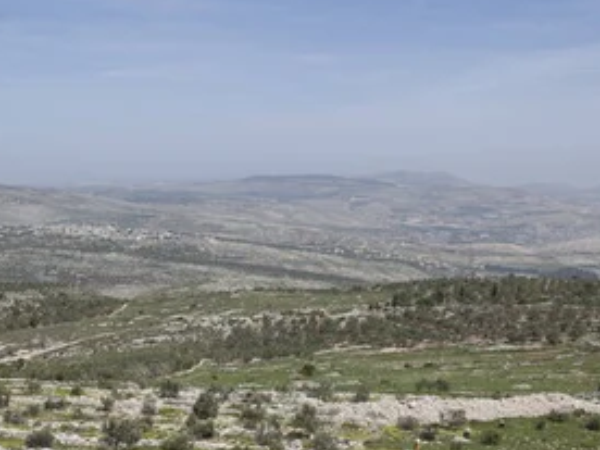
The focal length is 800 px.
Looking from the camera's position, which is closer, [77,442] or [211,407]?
[77,442]

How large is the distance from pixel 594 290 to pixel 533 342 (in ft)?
59.4

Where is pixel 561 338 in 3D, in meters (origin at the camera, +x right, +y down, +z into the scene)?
(18.51, 8.07, 57.83)

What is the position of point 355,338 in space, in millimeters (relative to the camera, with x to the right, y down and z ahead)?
(4358, 9105, 64249)

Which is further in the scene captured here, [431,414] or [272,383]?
[272,383]

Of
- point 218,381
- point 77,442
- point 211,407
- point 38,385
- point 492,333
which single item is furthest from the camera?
point 492,333

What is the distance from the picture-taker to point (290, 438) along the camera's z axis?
32.1 m

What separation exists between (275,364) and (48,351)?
26109 millimetres

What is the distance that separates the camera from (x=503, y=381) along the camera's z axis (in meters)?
46.3

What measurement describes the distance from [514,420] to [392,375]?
545 inches

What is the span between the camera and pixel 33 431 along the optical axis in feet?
97.7

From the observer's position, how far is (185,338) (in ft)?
235

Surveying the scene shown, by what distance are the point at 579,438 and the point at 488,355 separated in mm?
21692

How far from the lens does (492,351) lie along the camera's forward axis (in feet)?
185

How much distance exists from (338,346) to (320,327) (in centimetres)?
595

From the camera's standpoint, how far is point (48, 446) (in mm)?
28030

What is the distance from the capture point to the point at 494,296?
2864 inches

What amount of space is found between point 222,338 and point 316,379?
22.4 metres

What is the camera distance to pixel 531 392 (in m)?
42.8

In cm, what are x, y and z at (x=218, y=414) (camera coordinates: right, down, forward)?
(-379, 874, 3662)

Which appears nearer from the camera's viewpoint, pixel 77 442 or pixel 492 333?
pixel 77 442

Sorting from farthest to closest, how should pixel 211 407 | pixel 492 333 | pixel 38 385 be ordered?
1. pixel 492 333
2. pixel 38 385
3. pixel 211 407

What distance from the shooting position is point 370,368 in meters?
52.5
